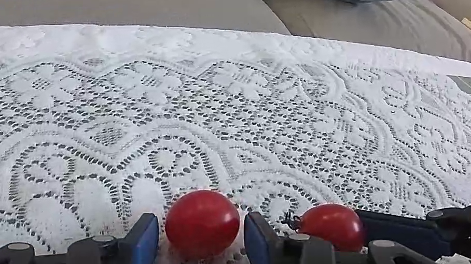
### At what distance from the camera does the round red fruit @ column 203, row 222 appear? (in cm)
15.3

### From this photo, how wide is the round red fruit @ column 203, row 222? (in cm)
3.0

